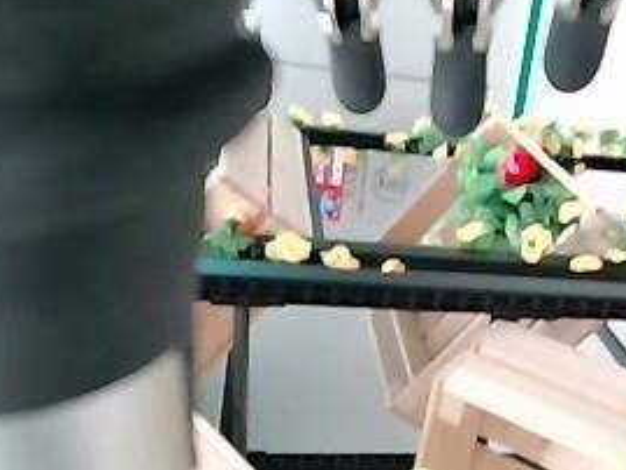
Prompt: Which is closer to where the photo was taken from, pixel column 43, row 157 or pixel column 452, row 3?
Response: pixel column 43, row 157

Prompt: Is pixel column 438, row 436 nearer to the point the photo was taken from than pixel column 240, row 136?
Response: no

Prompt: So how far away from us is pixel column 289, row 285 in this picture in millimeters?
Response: 738 mm

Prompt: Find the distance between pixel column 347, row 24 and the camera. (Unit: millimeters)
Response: 184 mm

